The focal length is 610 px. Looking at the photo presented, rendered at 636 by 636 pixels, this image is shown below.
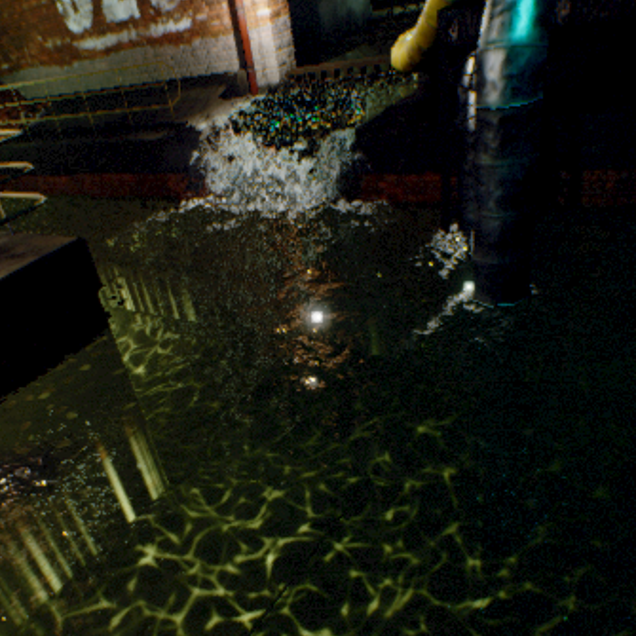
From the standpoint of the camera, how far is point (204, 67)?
562 inches

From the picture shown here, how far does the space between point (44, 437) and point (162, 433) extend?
484 cm

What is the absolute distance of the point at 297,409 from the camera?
12254mm

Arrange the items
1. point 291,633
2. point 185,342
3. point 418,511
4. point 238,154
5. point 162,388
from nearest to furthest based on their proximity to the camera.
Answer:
1. point 291,633
2. point 418,511
3. point 238,154
4. point 162,388
5. point 185,342

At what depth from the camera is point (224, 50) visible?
13.8m

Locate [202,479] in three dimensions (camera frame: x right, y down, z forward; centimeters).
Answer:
(-207, 287, 1029)

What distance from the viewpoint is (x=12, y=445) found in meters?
7.08

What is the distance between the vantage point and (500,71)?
6.05 m

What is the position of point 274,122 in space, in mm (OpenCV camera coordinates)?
(-923, -3637, 12455)

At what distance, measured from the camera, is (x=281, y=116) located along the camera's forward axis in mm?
12774

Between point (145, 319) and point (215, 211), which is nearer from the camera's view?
point (215, 211)

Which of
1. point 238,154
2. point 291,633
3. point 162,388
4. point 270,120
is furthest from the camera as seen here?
point 162,388

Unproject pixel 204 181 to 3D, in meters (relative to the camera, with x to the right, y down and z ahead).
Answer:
(-2.36, -2.65, 12.67)

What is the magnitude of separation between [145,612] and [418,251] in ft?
23.8

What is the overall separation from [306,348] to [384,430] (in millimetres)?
2703

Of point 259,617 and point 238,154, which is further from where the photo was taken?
point 238,154

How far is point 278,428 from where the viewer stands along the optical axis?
1194 centimetres

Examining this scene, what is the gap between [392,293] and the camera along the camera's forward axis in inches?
453

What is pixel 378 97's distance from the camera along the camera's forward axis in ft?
42.2

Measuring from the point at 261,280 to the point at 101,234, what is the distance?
4.95 metres

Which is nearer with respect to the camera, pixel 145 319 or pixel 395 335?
pixel 395 335

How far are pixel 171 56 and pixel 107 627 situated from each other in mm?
12226

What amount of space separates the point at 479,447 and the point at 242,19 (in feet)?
31.4
